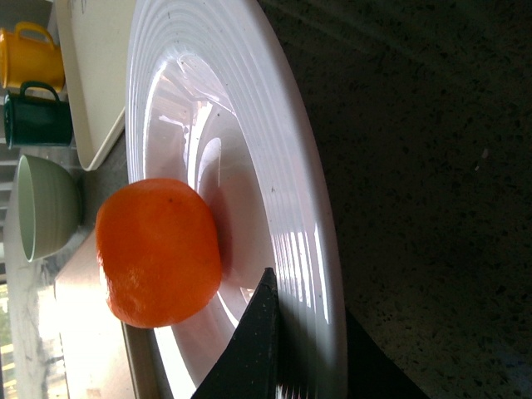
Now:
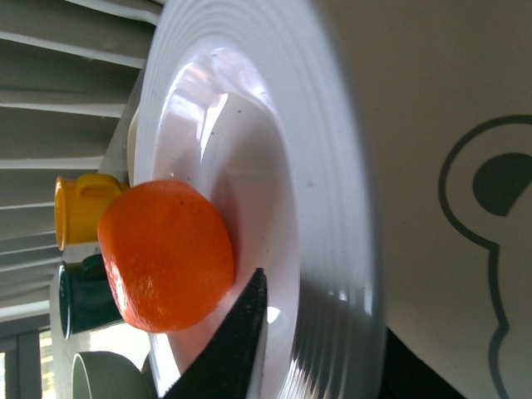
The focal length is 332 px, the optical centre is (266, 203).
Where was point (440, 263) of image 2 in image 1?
out of view
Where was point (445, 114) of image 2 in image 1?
out of view
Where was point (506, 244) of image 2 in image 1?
out of view
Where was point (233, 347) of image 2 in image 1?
on the gripper
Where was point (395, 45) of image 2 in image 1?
out of view
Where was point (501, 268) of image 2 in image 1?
out of view
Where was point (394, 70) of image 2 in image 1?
out of view
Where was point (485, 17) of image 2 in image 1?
out of view
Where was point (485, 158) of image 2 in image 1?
out of view
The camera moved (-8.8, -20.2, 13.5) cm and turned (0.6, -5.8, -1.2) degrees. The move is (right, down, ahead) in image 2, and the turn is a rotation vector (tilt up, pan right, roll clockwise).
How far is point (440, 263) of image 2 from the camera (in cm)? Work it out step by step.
In image 1: out of view, so can't triangulate
Estimated depth ≈ 9.6 cm
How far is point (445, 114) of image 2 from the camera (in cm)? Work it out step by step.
In image 1: out of view, so can't triangulate
Estimated depth ≈ 9.4 cm
